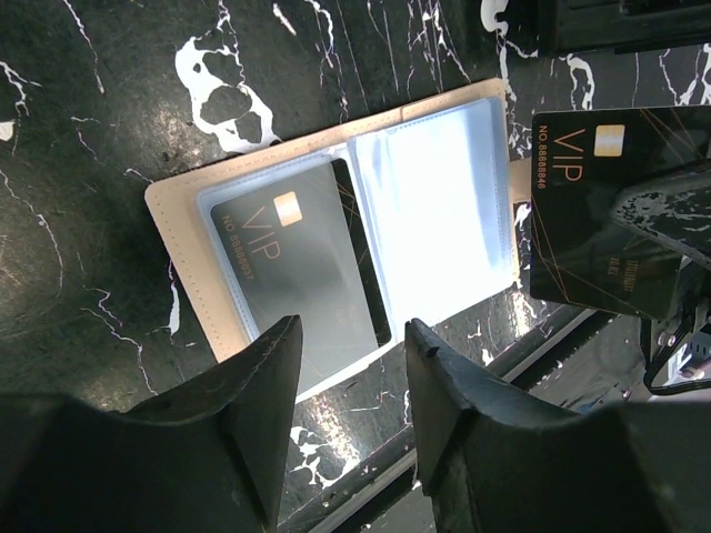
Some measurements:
### Suppose the dark credit card seen at x=591, y=154 gets nudged to the left in the picture; would it end up more centred?
yes

### Is a small rightward camera yaw a good way to centre the black plastic card stand seen at x=571, y=24?
yes

